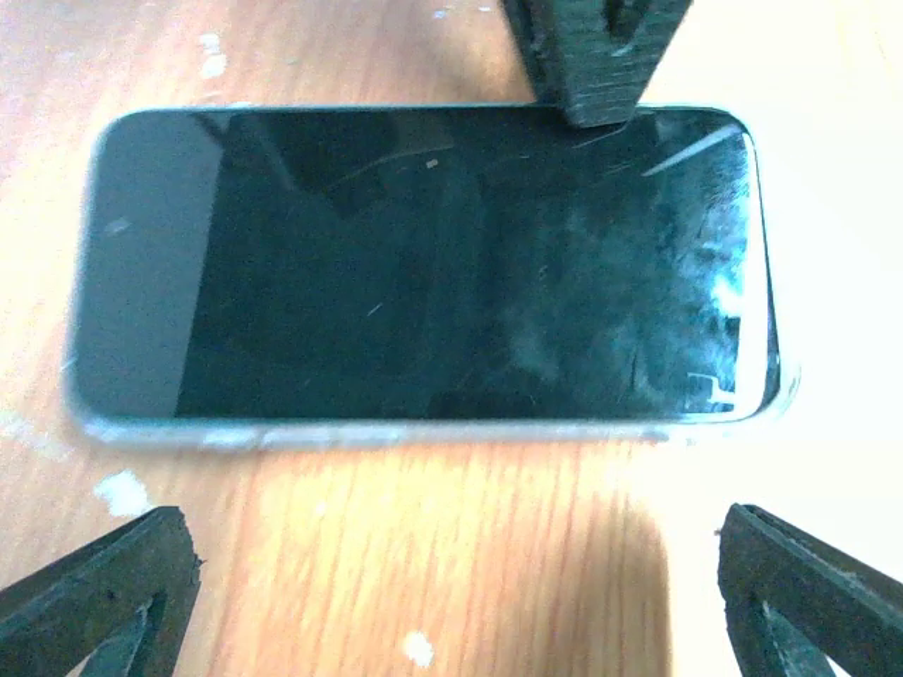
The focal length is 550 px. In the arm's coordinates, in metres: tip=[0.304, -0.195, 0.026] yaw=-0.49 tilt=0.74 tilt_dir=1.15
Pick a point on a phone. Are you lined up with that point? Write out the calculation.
Phone: at (305, 275)
Where the gripper would land if lowered vertically: (459, 538)
Error right in the picture ≈ -0.031 m
Error up in the picture ≈ 0.052 m
Picture right, in the arm's axes = (cos(yaw), sin(yaw)) = (cos(-0.49), sin(-0.49)) = (0.882, -0.471)
Picture up, in the arm's axes = (-sin(yaw), cos(yaw)) = (0.471, 0.882)
Move = error right × picture right + error up × picture up = -0.031 × (0.882, -0.471) + 0.052 × (0.471, 0.882) = (-0.003, 0.060) m
New position = tip + move = (0.304, -0.195) + (-0.003, 0.060) = (0.301, -0.135) m
Distance to move = √((-0.003)² + 0.060²) = 0.060 m
Lined up (within 0.02 m)? 0.060 ≥ 0.02, so no
